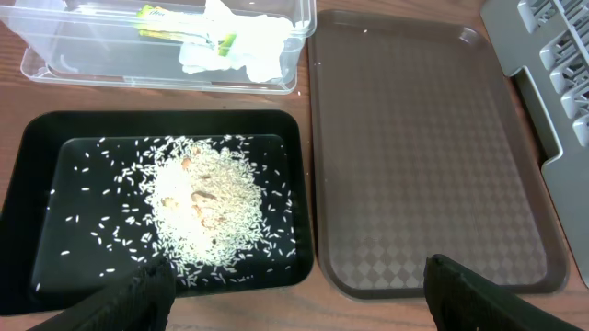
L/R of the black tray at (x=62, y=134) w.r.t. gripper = left
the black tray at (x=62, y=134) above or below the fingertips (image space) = above
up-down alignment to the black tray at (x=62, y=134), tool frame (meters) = down 0.04
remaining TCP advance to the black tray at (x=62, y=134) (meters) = 0.23
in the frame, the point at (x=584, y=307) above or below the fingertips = below
